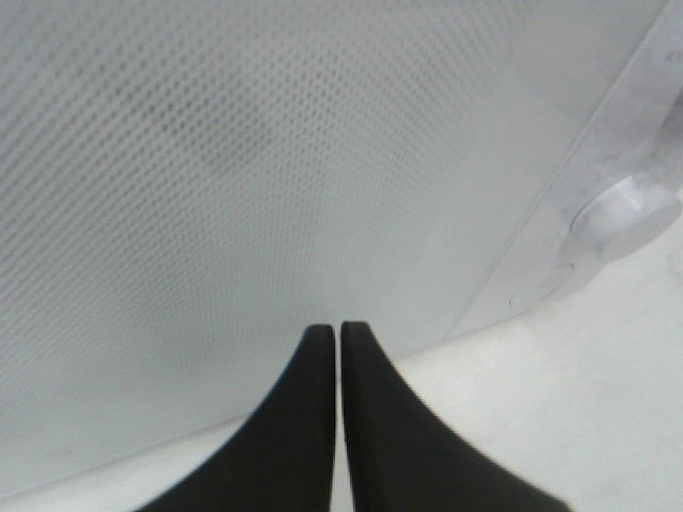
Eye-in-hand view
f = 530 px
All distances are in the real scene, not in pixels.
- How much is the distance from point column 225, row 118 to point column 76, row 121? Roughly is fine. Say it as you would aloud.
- One inch.
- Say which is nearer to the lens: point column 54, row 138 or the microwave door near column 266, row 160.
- Point column 54, row 138.
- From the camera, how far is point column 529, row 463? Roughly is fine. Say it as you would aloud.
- Ten inches.
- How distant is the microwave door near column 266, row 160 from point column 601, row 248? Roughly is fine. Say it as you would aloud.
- Five inches.
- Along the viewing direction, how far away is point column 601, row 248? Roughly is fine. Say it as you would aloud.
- Seven inches.
